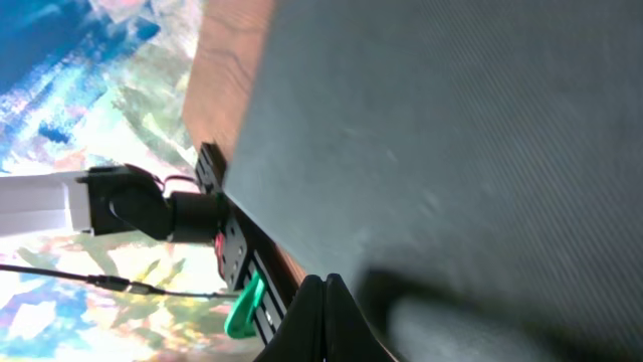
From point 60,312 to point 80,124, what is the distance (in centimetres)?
65.2

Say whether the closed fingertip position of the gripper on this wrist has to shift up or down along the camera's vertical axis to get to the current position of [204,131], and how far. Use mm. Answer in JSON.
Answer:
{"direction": "up", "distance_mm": 130}

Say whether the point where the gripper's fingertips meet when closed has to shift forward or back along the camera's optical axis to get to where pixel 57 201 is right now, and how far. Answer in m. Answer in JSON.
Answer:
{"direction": "forward", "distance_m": 0.206}

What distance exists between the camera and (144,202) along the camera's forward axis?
0.337 metres

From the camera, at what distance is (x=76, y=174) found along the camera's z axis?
322mm

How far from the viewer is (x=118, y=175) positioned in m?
0.330

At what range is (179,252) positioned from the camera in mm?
1073

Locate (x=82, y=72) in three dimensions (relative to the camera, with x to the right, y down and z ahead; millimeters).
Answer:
(-561, -254, 769)

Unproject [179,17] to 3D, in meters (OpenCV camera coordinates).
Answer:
(-0.344, -0.400, 0.799)

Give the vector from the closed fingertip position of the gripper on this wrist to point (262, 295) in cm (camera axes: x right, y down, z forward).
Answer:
(-5.3, 7.4, 21.3)

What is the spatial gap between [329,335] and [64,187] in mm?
343

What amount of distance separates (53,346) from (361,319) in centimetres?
146.9

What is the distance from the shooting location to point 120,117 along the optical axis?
2.797 ft

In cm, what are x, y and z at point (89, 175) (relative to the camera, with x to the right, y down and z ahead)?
(-22.7, -0.4, 32.1)

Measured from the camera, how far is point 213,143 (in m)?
0.584

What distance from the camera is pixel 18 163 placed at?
806mm

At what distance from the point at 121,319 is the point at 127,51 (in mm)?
938

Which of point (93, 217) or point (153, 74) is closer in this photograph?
point (93, 217)

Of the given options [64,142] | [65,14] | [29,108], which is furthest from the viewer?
[64,142]

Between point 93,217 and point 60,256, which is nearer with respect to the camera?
point 93,217

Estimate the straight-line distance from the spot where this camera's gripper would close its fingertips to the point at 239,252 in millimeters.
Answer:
263

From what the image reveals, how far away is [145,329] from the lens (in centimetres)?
125.2

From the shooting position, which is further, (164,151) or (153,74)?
(164,151)

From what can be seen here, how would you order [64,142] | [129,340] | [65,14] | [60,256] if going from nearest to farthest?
[65,14]
[64,142]
[60,256]
[129,340]

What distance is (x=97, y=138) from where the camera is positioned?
855 mm

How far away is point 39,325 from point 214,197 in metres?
1.082

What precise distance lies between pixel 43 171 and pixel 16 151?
72mm
